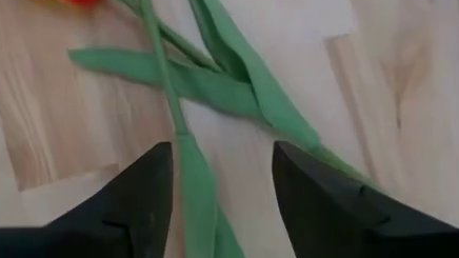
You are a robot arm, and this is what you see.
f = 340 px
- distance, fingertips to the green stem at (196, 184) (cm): 4.7
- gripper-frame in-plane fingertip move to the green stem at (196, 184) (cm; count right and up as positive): -0.8, -3.3
